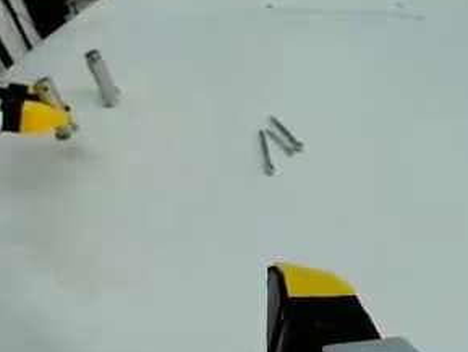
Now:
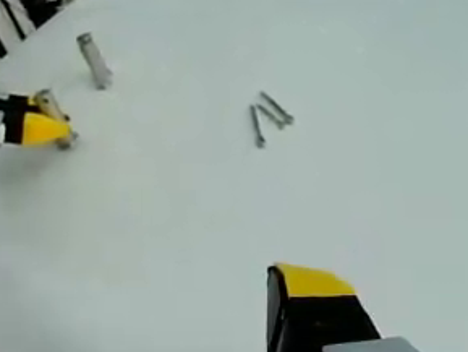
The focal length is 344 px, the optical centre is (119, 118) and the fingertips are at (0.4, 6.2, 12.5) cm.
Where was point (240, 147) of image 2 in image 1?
[248, 168]
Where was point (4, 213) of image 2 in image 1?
[4, 215]
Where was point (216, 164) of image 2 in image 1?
[223, 187]
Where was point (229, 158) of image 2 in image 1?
[236, 176]
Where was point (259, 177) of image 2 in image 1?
[267, 199]
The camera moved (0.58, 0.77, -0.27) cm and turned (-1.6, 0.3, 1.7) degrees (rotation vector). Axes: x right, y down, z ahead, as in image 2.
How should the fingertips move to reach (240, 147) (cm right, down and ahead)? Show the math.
Match in image 1: (248, 168)
Lens distortion: small
Corrected for the turn = (248, 168) rotated by (1.6, -0.3, -1.7) degrees = (247, 154)
Disparity in x = 247 - 240 = 7 px, too small to triangulate
Estimated depth ≈ 27.0 cm
Right of the camera ≈ 9.9 cm
Down from the camera ≈ 2.4 cm
Offset = (right, down, depth) - fingertips = (9.9, 2.4, 27.0) - (0.4, 6.2, 12.5) = (9.5, -3.8, 14.5) cm
Between the fingers? no
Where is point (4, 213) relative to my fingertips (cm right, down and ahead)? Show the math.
Match in image 1: (4, 215)
Lens distortion: too large to triangulate
Estimated depth ≈ 31.6 cm
Right of the camera ≈ -11.4 cm
Down from the camera ≈ 9.3 cm
Offset = (right, down, depth) - fingertips = (-11.4, 9.3, 31.6) - (0.4, 6.2, 12.5) = (-11.8, 3.1, 19.1) cm
Between the fingers? no
